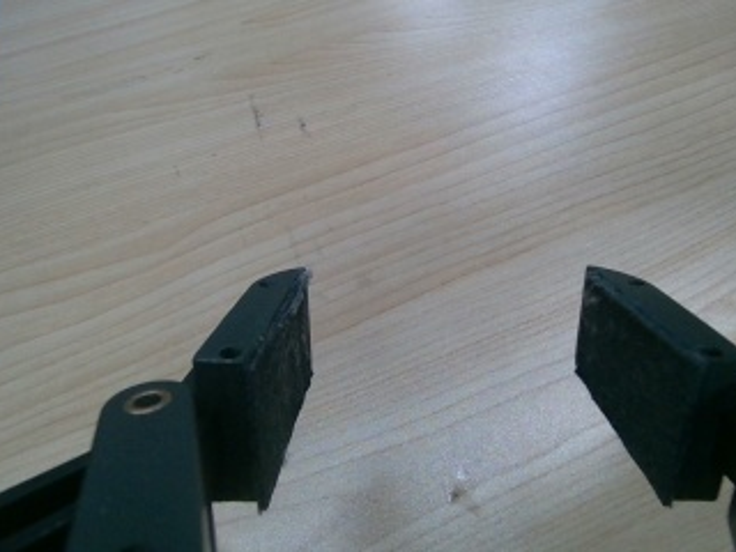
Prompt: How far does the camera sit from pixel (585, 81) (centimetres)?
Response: Approximately 23.8 cm.

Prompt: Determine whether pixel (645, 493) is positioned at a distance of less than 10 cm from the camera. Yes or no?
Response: no

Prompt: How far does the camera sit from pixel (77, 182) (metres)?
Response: Estimated at 0.246 m.

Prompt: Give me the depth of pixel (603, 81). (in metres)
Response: I'd say 0.236 m.

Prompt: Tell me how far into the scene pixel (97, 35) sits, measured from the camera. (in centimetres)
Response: About 33.2 cm.

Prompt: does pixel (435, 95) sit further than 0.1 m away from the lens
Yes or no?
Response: yes

